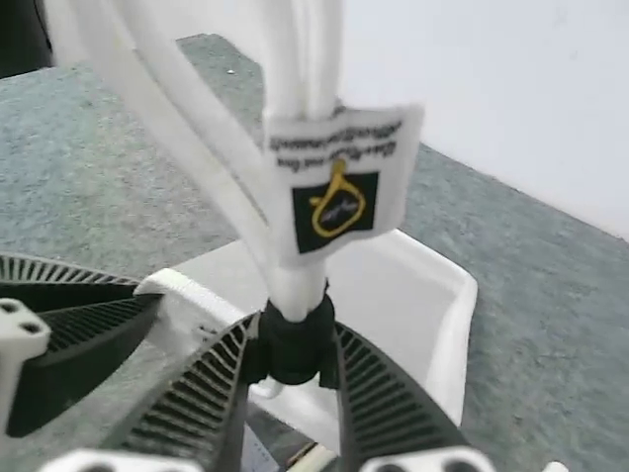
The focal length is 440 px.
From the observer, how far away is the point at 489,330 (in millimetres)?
349

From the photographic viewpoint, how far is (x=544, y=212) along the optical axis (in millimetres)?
465

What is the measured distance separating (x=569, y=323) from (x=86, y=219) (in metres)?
0.398

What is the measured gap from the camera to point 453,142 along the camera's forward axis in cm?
52.6

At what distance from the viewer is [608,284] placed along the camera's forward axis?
0.398 meters

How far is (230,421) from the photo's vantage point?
90 mm

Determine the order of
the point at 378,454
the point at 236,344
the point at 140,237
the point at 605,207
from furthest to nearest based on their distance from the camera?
the point at 605,207
the point at 140,237
the point at 236,344
the point at 378,454

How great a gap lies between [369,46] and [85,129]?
1.103 ft

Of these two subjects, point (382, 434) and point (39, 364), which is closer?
point (382, 434)

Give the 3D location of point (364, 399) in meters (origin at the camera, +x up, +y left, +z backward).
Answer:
(-0.035, -0.011, -0.094)

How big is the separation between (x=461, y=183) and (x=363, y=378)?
0.427m

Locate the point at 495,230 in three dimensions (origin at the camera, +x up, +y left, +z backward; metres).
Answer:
(0.006, -0.180, -0.438)

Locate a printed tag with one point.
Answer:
(339,192)

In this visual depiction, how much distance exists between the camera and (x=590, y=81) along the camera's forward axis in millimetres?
401

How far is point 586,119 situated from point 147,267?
410 mm

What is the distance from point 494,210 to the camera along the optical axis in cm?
46.1

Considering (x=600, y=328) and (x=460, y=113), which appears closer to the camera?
(x=600, y=328)

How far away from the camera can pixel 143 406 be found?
88 mm
